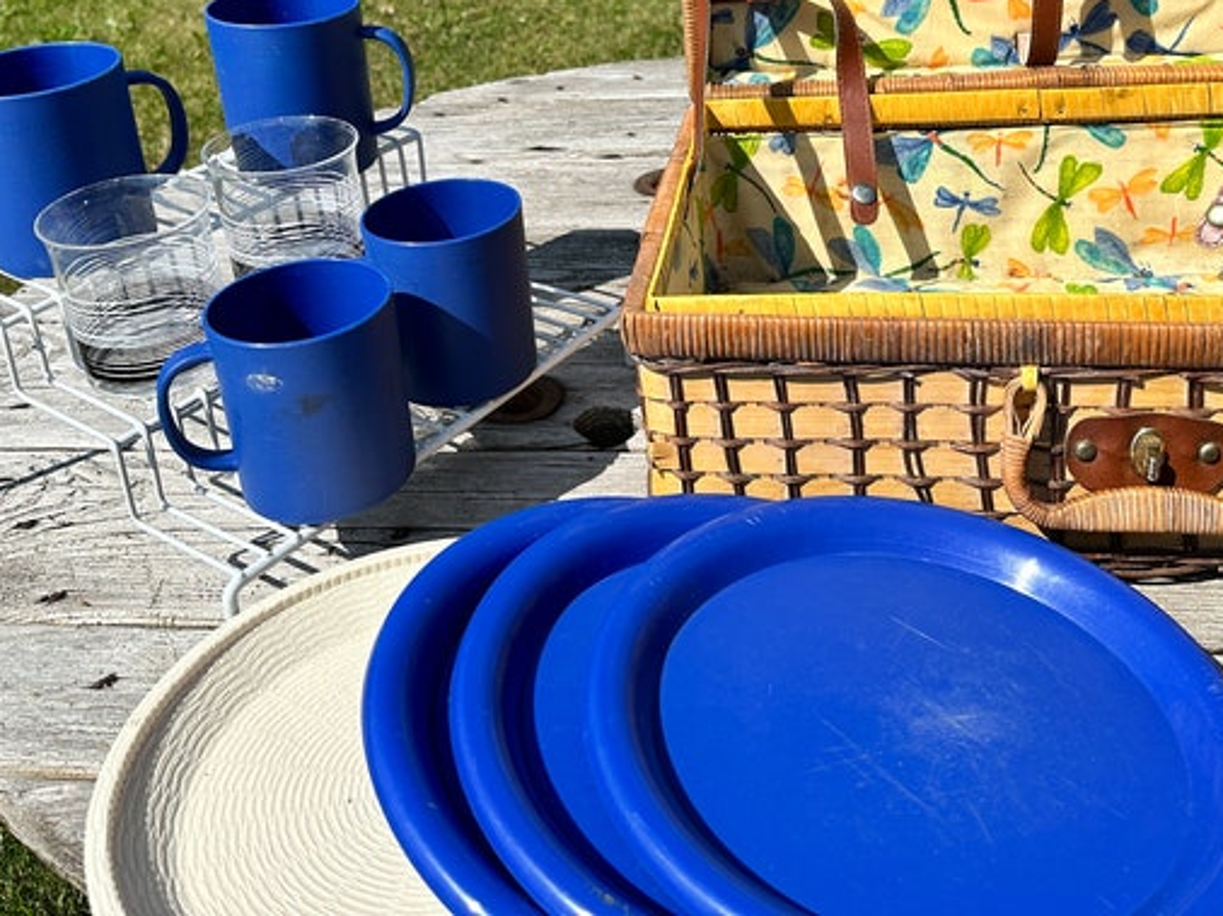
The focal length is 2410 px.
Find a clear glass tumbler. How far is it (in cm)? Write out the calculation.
Pixel: (131, 271)
Edges: (119, 390), (143, 175)
Apparent size = sqrt((143 - 119)**2 + (390 - 175)**2) = 216 px
Physical size ~ 9.8 cm
Depth = focal length * physical size / apparent size = 2410 * 9.8 / 216 = 109.3 cm
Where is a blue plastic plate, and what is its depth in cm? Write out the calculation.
Pixel: (421, 711)
Edges: (436, 895), (479, 528)
Apparent size = sqrt((479 - 436)**2 + (895 - 528)**2) = 370 px
Physical size ~ 12.4 cm
Depth = focal length * physical size / apparent size = 2410 * 12.4 / 370 = 80.8 cm
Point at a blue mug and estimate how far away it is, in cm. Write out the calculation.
Pixel: (303, 390)
Edges: (283, 262), (320, 523)
Apparent size = sqrt((320 - 283)**2 + (523 - 262)**2) = 264 px
Physical size ~ 10.6 cm
Depth = focal length * physical size / apparent size = 2410 * 10.6 / 264 = 96.8 cm
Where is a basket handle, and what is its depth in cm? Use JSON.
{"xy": [1151, 496], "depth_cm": 97.8}
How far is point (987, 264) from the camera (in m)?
1.43
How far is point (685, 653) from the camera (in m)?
0.85
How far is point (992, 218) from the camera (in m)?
1.40
